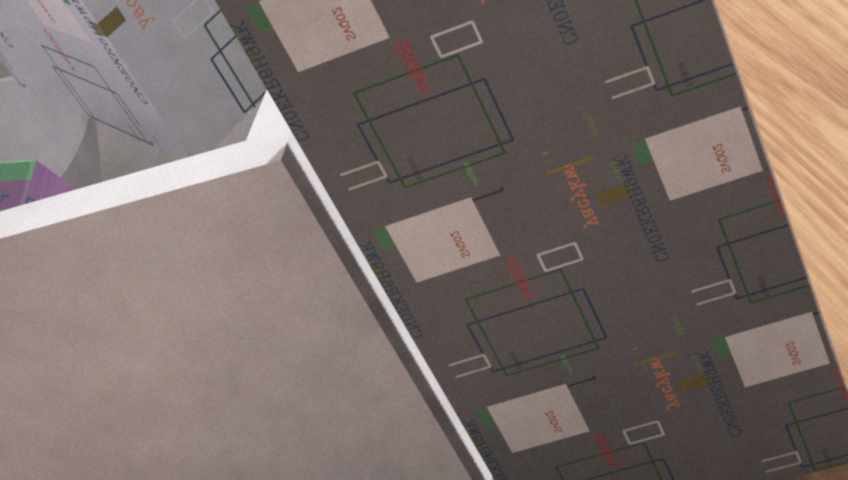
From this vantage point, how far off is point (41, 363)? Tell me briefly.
Estimated at 35.4 cm.

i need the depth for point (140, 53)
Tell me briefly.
Somewhere near 43.2 cm.

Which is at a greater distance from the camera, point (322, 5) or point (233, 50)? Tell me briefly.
Probably point (233, 50).

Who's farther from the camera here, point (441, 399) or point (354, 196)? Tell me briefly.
Point (441, 399), by depth.

